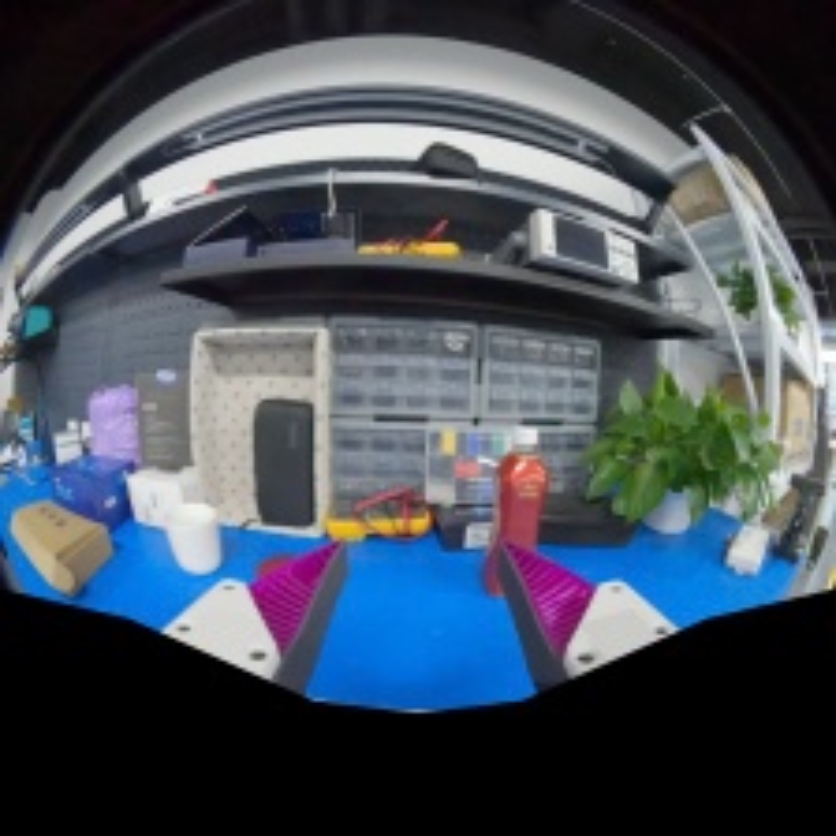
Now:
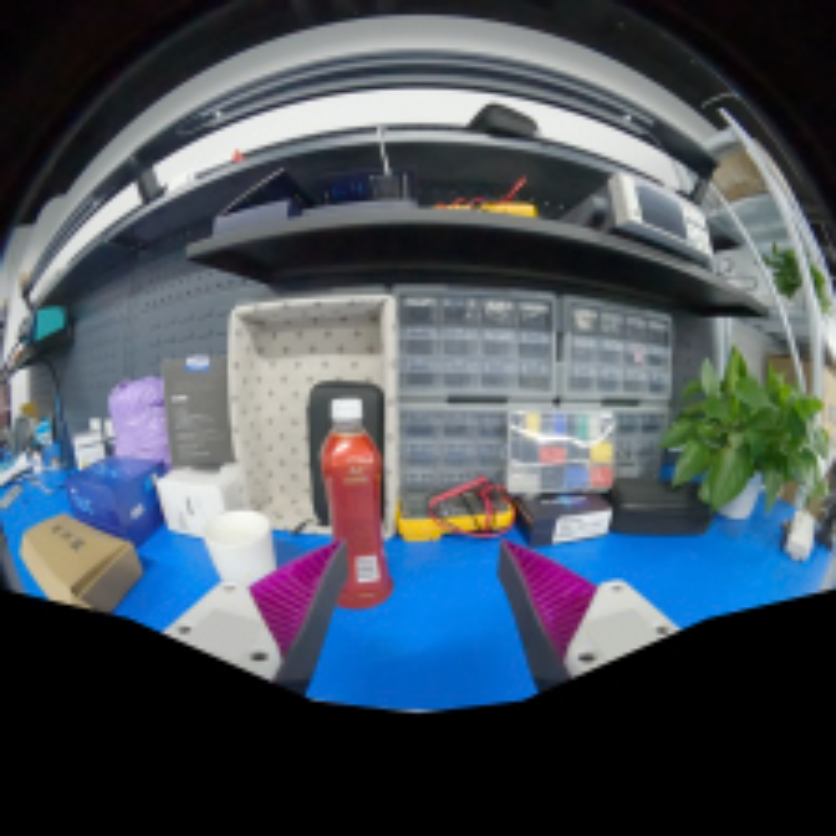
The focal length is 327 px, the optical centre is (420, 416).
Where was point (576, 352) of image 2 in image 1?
[495, 377]
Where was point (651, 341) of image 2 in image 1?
[575, 365]
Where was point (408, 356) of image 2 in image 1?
[341, 378]
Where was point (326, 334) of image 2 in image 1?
[272, 357]
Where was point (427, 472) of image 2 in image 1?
[356, 481]
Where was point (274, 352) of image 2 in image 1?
[229, 371]
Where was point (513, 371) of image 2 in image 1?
[434, 393]
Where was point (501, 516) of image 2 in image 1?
[418, 522]
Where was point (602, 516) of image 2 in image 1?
hidden
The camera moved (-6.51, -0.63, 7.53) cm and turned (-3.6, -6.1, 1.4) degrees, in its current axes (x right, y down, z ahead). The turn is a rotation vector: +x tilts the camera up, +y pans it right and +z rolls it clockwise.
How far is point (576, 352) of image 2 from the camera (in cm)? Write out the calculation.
Match in image 1: (495, 377)
Lens distortion: too large to triangulate
Estimated depth ≈ 51.5 cm
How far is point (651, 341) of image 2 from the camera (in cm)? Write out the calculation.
Match in image 1: (575, 365)
Lens distortion: too large to triangulate
Estimated depth ≈ 51.0 cm
